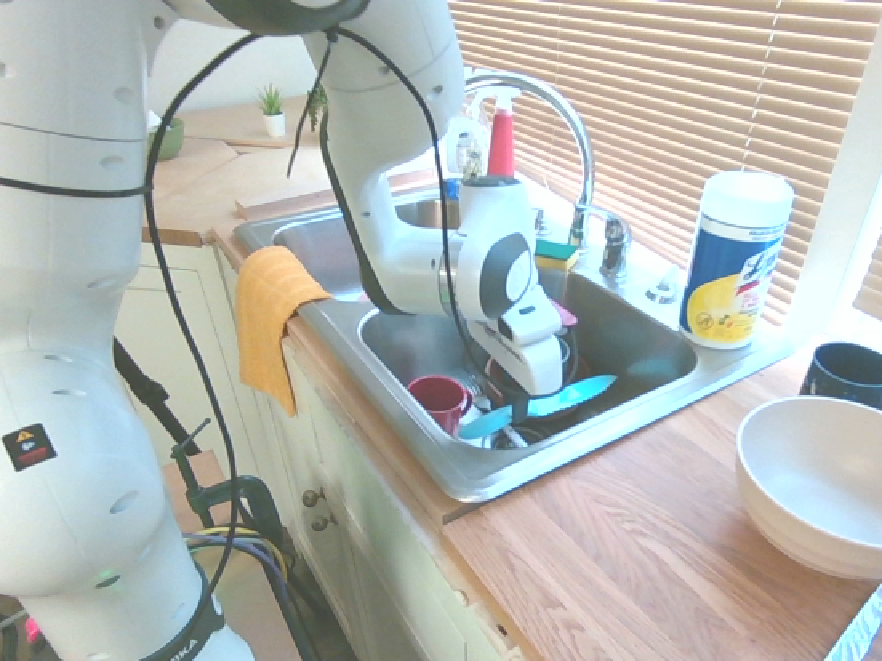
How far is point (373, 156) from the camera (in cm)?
52.2
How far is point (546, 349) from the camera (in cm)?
74.6
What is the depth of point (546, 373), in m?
0.755
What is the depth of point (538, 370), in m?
0.748
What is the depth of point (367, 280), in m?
0.685
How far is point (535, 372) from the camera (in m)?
0.747
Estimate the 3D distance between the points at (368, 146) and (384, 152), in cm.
1.4
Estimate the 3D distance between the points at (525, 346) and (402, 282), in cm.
16.6
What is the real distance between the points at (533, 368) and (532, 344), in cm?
2.8
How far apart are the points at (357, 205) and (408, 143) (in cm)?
12.6
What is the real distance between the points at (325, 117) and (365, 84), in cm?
8.6
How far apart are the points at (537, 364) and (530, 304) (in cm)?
7.2
